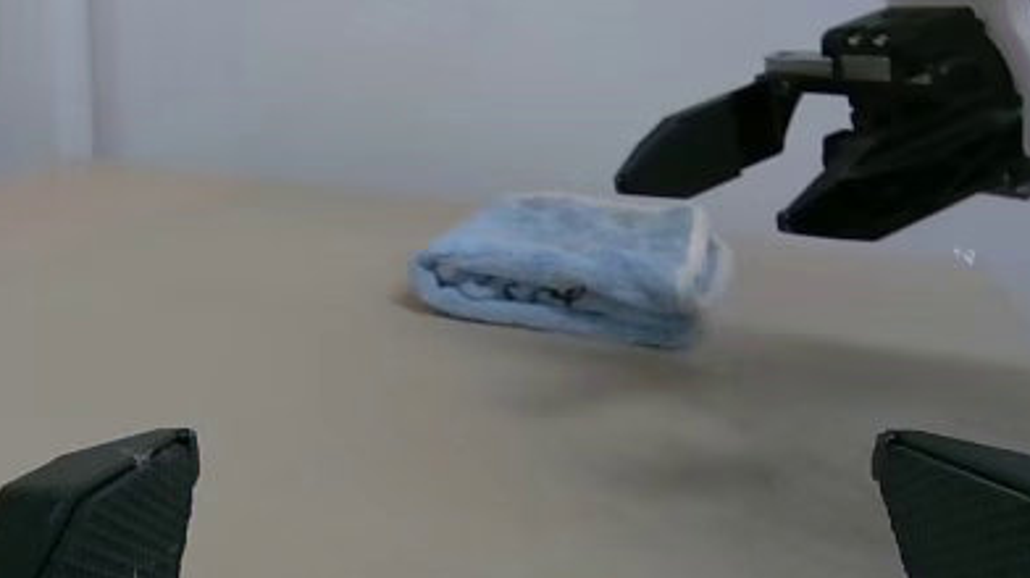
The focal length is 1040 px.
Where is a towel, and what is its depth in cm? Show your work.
Pixel: (629, 269)
Edge pixels: (432, 244), (726, 281)
Size in the image = √((726 - 432)² + (281 - 244)²) = 296 px
Physical size ≈ 14.9 cm
Depth = focal length · physical size / size in the image = 1040 · 14.9 / 296 = 52.4 cm
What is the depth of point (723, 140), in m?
0.355
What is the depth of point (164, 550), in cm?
9.5
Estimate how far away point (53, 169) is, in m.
0.862
